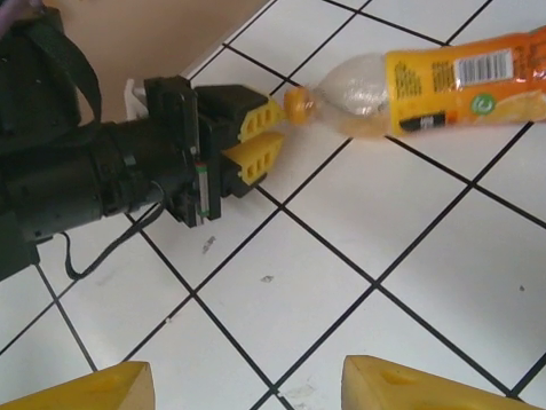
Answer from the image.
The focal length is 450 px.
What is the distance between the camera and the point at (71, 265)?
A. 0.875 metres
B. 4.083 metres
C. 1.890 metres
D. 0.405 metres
D.
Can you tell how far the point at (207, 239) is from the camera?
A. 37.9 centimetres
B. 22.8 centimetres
A.
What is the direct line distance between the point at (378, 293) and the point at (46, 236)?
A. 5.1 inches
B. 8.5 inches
B.
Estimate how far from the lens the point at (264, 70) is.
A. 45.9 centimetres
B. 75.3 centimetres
A.
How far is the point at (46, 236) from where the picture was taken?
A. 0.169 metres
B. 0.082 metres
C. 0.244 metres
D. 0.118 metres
C.
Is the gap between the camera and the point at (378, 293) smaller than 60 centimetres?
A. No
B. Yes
B.
